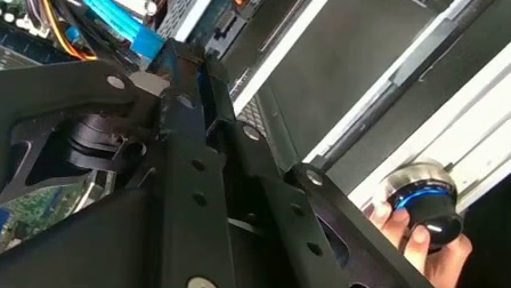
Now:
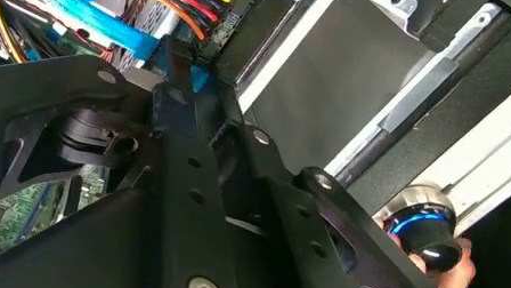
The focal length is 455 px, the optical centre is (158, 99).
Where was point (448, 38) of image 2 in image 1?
[449, 0]
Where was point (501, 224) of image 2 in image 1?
[501, 208]
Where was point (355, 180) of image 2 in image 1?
[368, 128]
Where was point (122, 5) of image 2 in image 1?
out of view
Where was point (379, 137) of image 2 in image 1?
[389, 90]
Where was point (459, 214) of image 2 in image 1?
[460, 191]
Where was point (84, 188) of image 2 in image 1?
hidden
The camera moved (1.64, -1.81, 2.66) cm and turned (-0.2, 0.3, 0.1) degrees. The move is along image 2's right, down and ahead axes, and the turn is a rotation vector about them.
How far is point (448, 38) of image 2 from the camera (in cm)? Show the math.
Match in image 1: (449, 0)
Lens distortion: small
Without the rotation = (449, 0) rotated by (0.2, -0.3, -0.1) degrees = (446, -2)
Disparity in y = -2 - 38 = -40 px
Pixels from centre = -2 - 99 = -101 px
Depth = (focal length · move down - pixels from centre · move ahead) / disparity = (455 · (-1.81) - (-101) · 2.66) / (-40) = (-823.55 - (-268.66)) / (-40) = -554.89 / (-40) = 13.9 cm
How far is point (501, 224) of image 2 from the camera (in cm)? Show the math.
Match in image 1: (501, 208)
Lens distortion: too large to triangulate
Depth ≈ 60.1 cm
